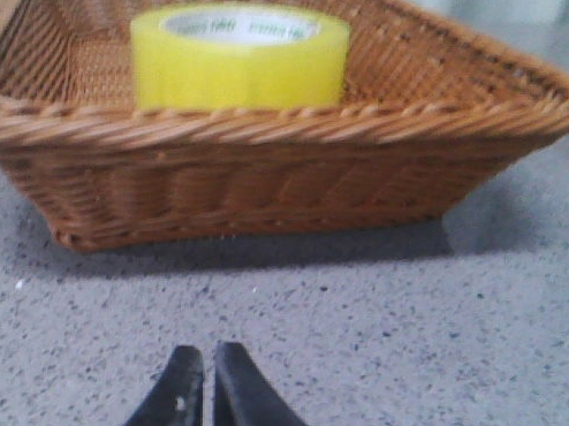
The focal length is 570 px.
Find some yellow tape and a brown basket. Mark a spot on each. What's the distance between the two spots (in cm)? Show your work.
Yellow tape: pixel (210, 55), depth ≈ 25.4 cm
Brown basket: pixel (445, 106), depth ≈ 19.1 cm
Difference across the image ≈ 8.7 cm
Depth difference = 25.4 - 19.1 = 6.3 cm
Straight-line distance = sqrt(difference across the image^2 + depth difference^2) = sqrt(8.7^2 + 6.3^2) = 10.7 cm
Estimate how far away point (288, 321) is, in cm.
19.8
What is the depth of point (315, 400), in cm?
17.0
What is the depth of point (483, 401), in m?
0.173
